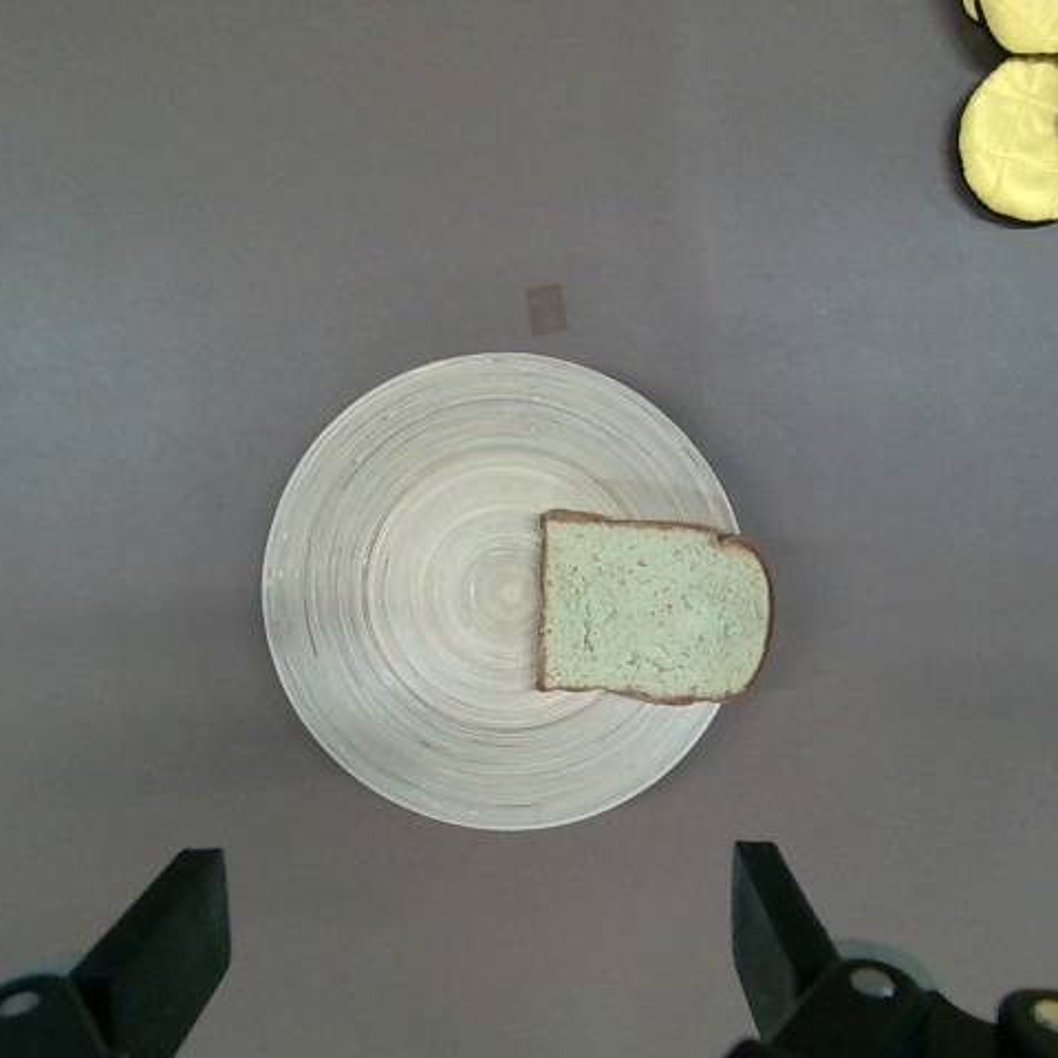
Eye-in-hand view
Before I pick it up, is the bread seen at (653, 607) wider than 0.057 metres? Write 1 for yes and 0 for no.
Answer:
1
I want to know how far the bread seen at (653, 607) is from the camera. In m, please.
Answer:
The bread seen at (653, 607) sits about 0.521 metres away.
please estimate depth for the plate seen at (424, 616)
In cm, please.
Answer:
Estimated at 56.4 centimetres.
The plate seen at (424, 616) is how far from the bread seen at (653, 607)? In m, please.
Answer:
About 0.152 metres.
